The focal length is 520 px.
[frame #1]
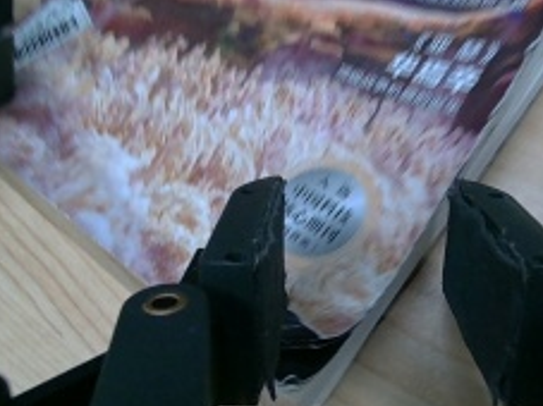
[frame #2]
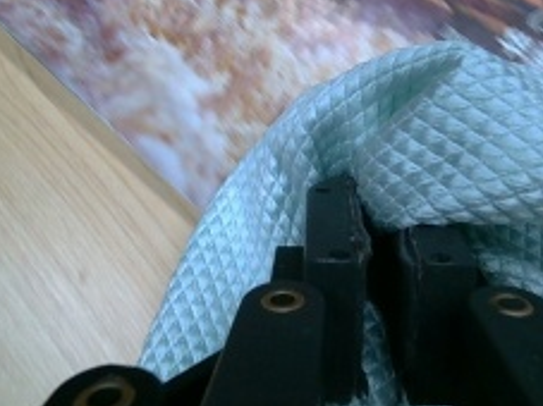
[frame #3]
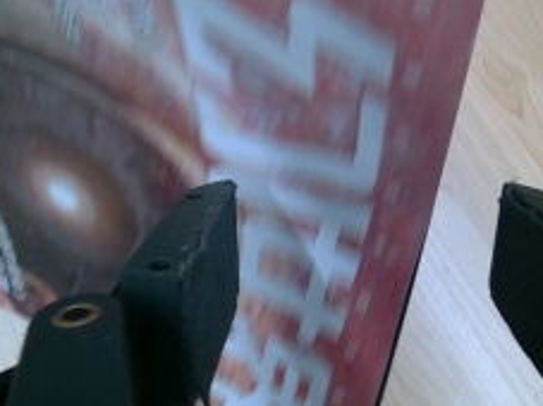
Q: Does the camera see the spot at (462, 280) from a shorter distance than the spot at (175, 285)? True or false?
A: false
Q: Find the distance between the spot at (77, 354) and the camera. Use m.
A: 0.063 meters
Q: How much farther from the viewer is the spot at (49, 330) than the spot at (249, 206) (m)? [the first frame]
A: 0.051 meters
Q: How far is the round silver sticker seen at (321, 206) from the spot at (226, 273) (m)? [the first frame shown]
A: 0.042 meters
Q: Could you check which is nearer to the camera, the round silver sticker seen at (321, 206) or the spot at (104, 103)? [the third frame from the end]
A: the round silver sticker seen at (321, 206)
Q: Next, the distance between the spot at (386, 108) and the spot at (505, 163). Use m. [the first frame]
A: 0.032 meters
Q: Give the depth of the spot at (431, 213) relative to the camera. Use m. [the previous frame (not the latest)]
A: 0.089 meters
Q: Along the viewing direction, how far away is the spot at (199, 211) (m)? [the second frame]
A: 0.129 meters
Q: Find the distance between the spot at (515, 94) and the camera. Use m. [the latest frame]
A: 0.287 meters
